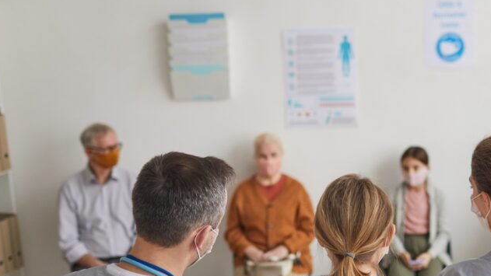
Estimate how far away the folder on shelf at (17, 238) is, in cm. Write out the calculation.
Opposite edges: (14, 215), (19, 268)
Physical size ≈ 32.1 cm
Apparent size = √((19 - 14)² + (268 - 215)²) = 53 px
Focal length ≈ 730 px
Depth = focal length × physical size / apparent size = 730 × 32.1 / 53 = 442.1 cm
